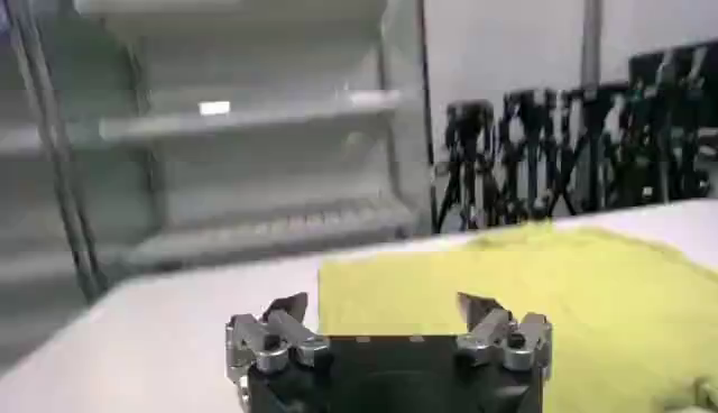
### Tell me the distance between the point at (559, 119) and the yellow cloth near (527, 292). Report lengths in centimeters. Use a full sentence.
The point at (559, 119) and the yellow cloth near (527, 292) sit about 138.3 centimetres from each other.

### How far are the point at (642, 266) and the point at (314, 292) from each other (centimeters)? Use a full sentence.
The direct distance between the point at (642, 266) and the point at (314, 292) works out to 46.2 centimetres.

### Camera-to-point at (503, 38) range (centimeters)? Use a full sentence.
The camera sees the point at (503, 38) at a depth of 169.4 centimetres.

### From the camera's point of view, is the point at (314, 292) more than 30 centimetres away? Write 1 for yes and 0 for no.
1

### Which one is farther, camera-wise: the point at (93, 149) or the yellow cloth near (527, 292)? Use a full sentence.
Of the pair the point at (93, 149) and the yellow cloth near (527, 292), the one farther out is the point at (93, 149).

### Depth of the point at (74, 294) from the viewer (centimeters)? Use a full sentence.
The point at (74, 294) is at a depth of 125.0 centimetres.

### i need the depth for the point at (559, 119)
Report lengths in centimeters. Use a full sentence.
The photo places the point at (559, 119) at a depth of 158.8 centimetres.

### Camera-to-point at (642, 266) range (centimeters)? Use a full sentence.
The point at (642, 266) sits 51.2 centimetres from the camera.

